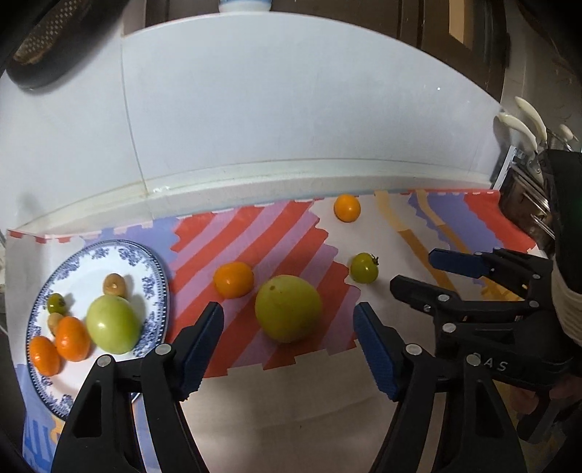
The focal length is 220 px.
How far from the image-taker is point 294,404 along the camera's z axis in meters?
0.129

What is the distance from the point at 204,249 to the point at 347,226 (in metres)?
0.172

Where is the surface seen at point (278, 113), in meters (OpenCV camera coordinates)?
(-0.011, -0.149, 0.216)

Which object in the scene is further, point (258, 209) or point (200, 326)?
point (258, 209)

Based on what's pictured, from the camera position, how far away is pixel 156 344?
0.140 meters

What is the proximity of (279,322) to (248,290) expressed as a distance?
0.187 feet

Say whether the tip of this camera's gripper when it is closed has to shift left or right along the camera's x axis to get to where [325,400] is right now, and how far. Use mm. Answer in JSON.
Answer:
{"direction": "right", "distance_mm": 27}

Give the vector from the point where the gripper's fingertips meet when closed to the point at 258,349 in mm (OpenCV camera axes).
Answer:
(-23, 44, 29)

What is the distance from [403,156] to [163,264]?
0.360 metres

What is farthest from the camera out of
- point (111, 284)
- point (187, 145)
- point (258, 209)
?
point (258, 209)

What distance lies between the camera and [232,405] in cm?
12.5

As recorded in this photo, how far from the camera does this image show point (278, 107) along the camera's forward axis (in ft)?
0.694

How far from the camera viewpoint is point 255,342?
0.163m

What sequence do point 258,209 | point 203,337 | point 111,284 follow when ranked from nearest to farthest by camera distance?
point 203,337, point 111,284, point 258,209

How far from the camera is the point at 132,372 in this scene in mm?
61

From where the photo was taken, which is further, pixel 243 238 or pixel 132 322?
pixel 243 238

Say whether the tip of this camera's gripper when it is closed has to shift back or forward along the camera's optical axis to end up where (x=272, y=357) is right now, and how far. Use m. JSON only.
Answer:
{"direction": "forward", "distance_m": 0.025}

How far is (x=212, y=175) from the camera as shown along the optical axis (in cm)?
24.9

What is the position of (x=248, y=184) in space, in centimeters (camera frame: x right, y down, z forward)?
(-4.7, -7.5, 25.6)

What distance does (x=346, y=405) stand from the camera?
12.8 cm

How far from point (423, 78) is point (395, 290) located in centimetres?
29.5

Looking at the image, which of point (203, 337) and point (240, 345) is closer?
point (203, 337)

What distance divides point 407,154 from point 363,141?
90 mm

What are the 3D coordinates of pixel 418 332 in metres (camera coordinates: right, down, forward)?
(0.119, 0.078, 0.169)

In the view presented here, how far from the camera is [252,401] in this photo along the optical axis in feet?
0.425

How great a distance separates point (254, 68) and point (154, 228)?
21.8 cm

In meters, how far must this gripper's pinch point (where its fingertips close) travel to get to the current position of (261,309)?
0.026
